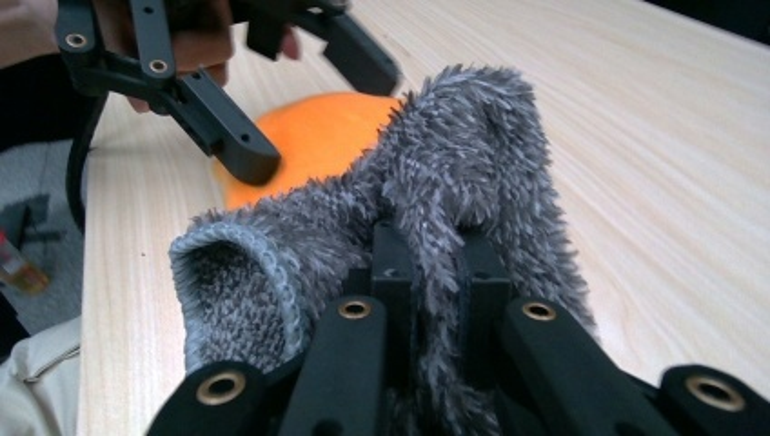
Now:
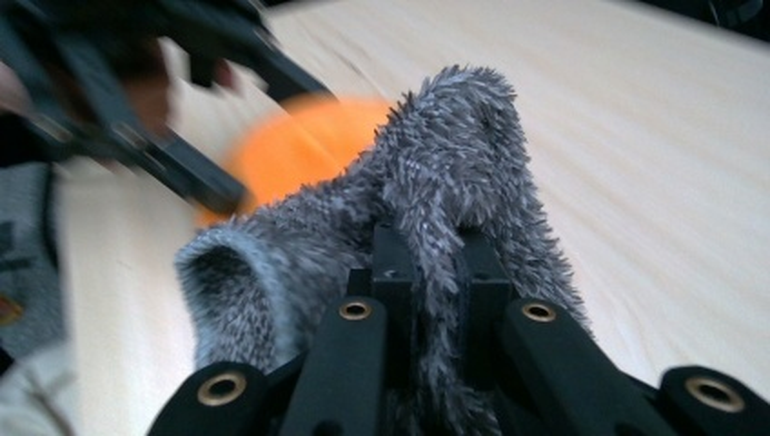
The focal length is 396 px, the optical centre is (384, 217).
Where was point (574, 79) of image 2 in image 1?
[634, 92]
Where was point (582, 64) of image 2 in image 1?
[642, 77]
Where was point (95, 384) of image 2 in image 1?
[97, 378]
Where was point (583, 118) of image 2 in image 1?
[643, 135]
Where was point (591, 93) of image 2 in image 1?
[652, 108]
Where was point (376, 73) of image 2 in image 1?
[419, 72]
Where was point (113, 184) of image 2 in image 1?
[139, 166]
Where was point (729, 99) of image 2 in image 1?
out of view
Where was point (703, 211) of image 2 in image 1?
out of view
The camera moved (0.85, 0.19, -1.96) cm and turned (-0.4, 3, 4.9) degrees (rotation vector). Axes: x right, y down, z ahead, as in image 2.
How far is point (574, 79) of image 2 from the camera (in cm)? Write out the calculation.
In image 1: (634, 92)
Lens distortion: small
With the camera's turn undone = (634, 92) rotated by (0.4, -3, -4.9) degrees = (595, 73)
Shift in x = 595 - 574 = 21 px
Pixels from centre = 595 - 384 = 211 px
Depth = (focal length * move right - pixels from centre * move ahead) / shift = (396 * 0.85 - 211 * (-1.96)) / 21 = (336.6 - (-413.56)) / 21 = 750.16 / 21 = 35.7 cm
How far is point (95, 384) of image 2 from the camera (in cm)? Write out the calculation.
In image 1: (97, 378)
Lens distortion: small
With the camera's turn undone = (97, 378) rotated by (0.4, -3, -4.9) degrees = (81, 407)
Shift in y = 407 - 384 = 23 px
Pixels from centre = 407 - 217 = 190 px
Depth = (focal length * move down - pixels from centre * move ahead) / shift = (396 * 0.19 - 190 * (-1.96)) / 23 = (75.24 - (-372.4)) / 23 = 447.64 / 23 = 19.5 cm
